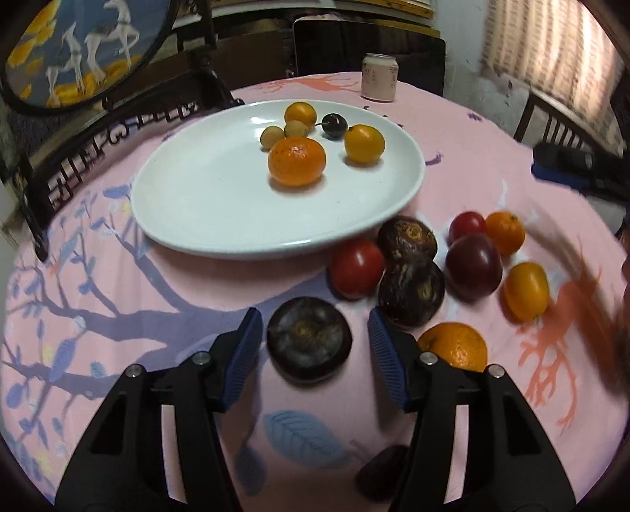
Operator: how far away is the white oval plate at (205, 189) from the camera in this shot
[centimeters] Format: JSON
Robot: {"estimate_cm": 19.4}
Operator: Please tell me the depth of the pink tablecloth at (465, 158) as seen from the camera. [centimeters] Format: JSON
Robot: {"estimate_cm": 24.1}
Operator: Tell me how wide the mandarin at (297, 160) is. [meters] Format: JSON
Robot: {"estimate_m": 0.045}
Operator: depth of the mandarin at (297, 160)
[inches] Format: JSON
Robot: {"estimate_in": 6.6}
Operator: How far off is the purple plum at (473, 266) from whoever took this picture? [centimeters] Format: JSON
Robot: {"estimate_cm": 11.4}
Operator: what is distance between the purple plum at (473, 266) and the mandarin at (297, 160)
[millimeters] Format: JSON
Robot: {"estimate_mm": 136}
